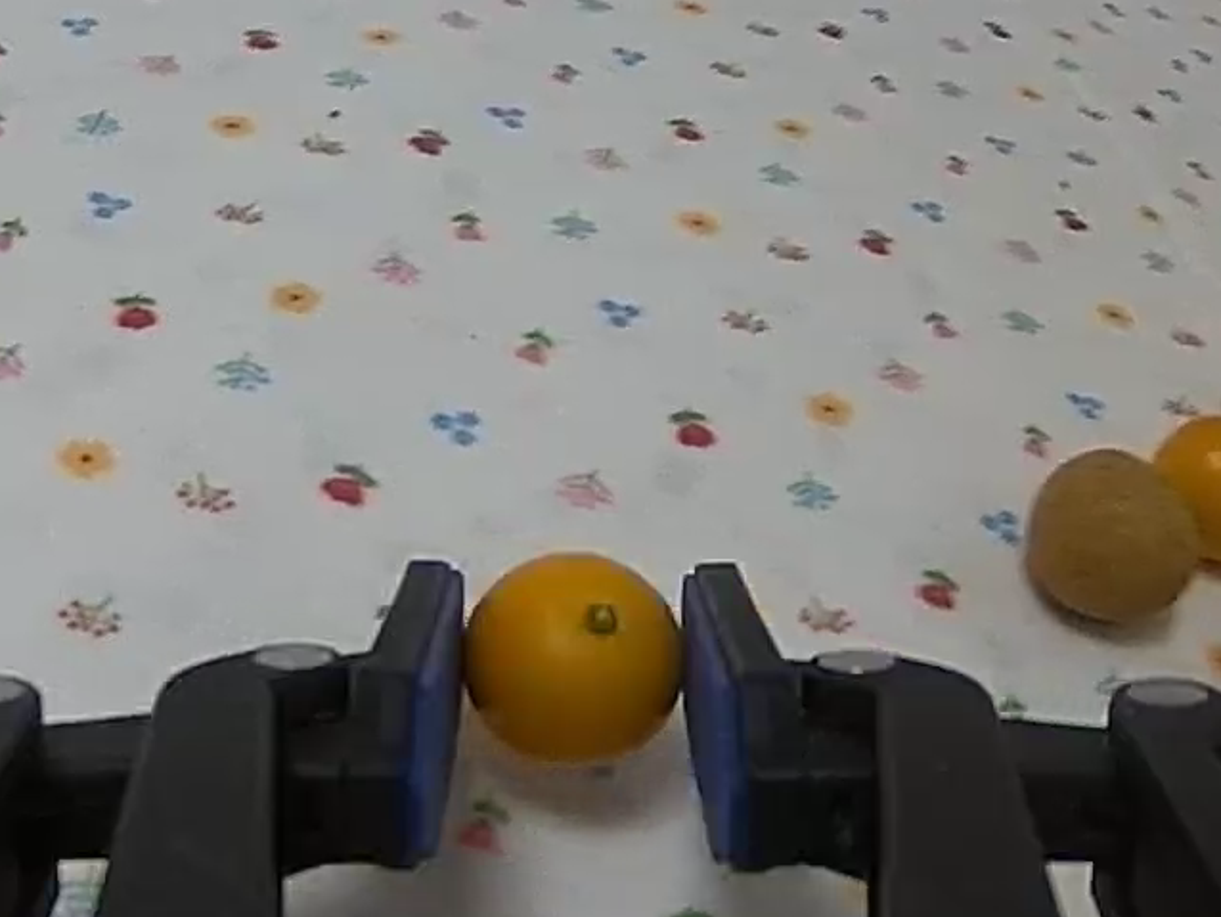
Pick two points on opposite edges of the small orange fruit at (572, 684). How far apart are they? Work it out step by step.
Physical size ~ 2.1 cm
Edges: (572, 554), (572, 760)
Size in the image = 760 - 554 = 206 px
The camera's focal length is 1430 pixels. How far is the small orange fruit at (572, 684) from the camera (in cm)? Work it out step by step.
Depth = focal length * physical size / size in the image = 1430 * 2.1 / 206 = 14.6 cm
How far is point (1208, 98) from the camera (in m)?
0.373
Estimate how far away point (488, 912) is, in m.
0.151
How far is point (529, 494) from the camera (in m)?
0.204
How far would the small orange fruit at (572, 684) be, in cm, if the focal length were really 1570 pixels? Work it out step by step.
Depth = focal length * physical size / size in the image = 1570 * 2.1 / 206 = 16.0 cm
